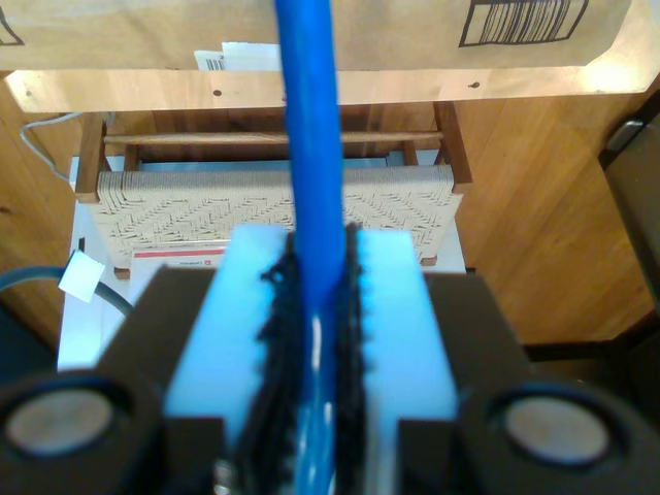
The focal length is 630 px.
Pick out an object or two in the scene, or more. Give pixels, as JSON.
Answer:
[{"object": "blue cord", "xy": [312, 207]}]

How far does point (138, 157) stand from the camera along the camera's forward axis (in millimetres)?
1708

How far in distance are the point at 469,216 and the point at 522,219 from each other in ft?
0.670

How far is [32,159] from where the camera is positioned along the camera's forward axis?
173.6 centimetres

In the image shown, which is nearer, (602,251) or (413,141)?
(413,141)

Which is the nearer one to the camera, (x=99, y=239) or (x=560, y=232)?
(x=99, y=239)

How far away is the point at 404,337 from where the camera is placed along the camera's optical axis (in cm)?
8.0

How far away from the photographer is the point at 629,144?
6.402ft

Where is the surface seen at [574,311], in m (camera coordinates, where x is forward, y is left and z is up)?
(3.021, -1.134, -0.319)

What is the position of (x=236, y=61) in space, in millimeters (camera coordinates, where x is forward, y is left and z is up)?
(421, 67, 123)

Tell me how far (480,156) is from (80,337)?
1290mm

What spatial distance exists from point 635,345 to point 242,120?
2.524m

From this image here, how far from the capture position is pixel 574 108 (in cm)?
184.5

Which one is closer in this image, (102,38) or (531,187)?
(102,38)

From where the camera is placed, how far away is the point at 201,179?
1.419 metres

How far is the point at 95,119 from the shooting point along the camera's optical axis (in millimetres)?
1468

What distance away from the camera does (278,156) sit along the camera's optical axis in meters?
1.757

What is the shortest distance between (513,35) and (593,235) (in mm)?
2189
